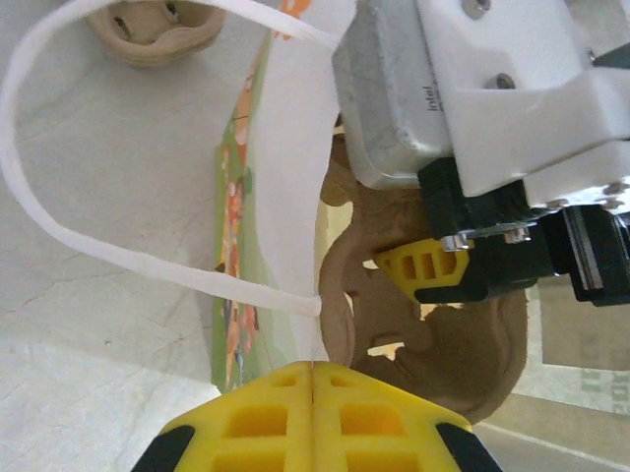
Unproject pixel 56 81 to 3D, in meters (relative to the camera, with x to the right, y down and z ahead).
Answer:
(-0.205, -0.127, 0.310)

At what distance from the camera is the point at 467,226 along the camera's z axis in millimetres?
78

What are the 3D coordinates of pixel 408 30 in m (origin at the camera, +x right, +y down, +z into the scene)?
(0.020, -0.041, 0.076)

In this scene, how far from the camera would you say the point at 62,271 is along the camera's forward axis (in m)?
0.292

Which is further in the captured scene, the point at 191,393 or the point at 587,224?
the point at 191,393

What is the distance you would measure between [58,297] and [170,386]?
110mm

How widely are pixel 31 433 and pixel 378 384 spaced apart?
1.005 feet

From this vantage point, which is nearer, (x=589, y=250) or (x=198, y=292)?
(x=589, y=250)

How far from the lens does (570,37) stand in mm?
90

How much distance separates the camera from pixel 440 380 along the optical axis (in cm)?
19.1

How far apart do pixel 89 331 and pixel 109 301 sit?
26mm

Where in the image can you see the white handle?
[99, 247]

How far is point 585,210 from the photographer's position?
108 mm

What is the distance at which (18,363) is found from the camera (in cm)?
27.4

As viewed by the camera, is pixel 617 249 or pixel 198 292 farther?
pixel 198 292

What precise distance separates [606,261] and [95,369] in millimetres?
321

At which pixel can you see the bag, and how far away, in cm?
(433,355), 20.1 cm

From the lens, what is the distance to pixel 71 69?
31.5cm

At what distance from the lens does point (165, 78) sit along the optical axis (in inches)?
13.55
